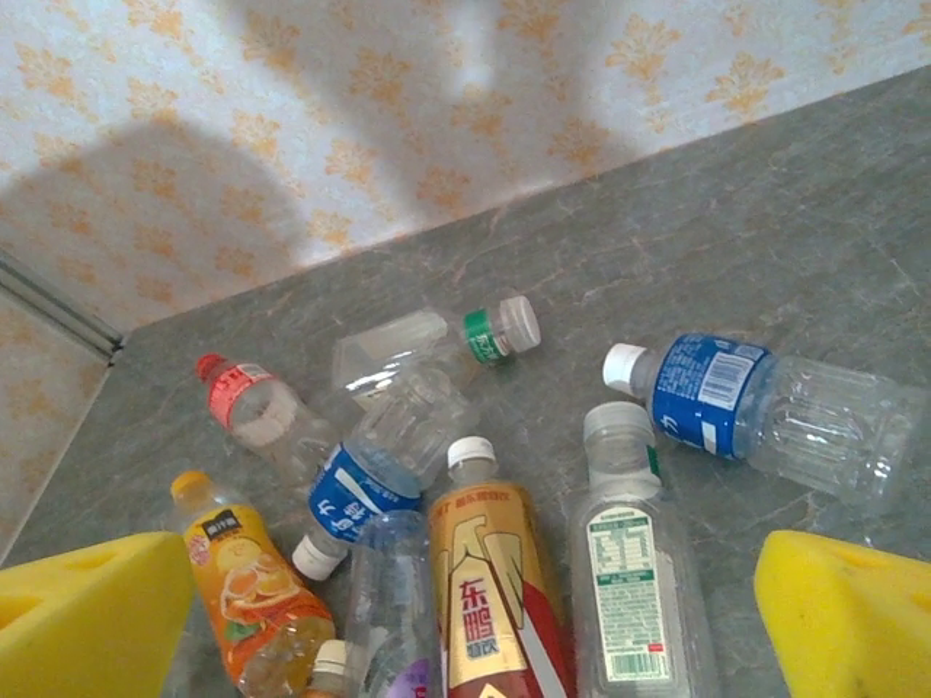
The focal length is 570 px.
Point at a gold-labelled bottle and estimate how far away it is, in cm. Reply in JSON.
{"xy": [505, 640], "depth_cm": 26.3}
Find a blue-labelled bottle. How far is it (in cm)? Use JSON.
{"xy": [819, 425], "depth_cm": 26.9}
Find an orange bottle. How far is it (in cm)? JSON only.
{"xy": [269, 624], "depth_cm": 33.3}
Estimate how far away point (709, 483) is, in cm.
33.0
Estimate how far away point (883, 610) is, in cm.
6.7
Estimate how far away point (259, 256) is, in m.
0.68
